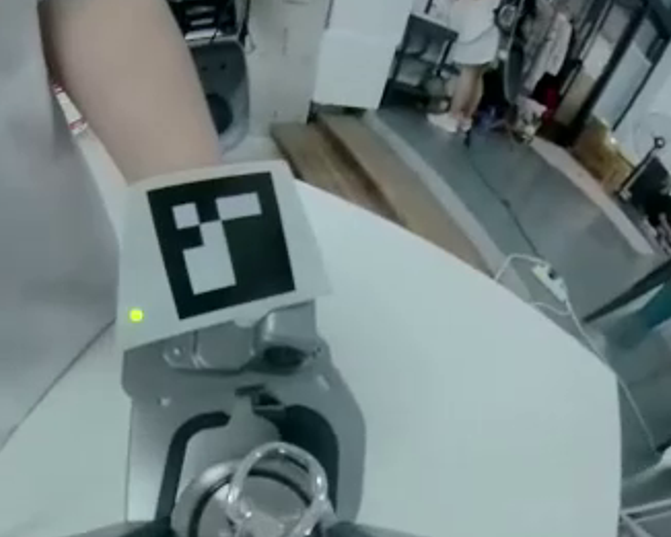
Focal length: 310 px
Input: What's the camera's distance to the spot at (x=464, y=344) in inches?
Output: It's about 13.2 in away.
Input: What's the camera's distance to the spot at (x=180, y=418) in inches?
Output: It's about 4.5 in away.
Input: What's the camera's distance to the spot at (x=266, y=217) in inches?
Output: It's about 5.1 in away.
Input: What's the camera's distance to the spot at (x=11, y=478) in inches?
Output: It's about 4.4 in away.
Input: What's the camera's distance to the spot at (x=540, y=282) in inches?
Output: It's about 55.2 in away.
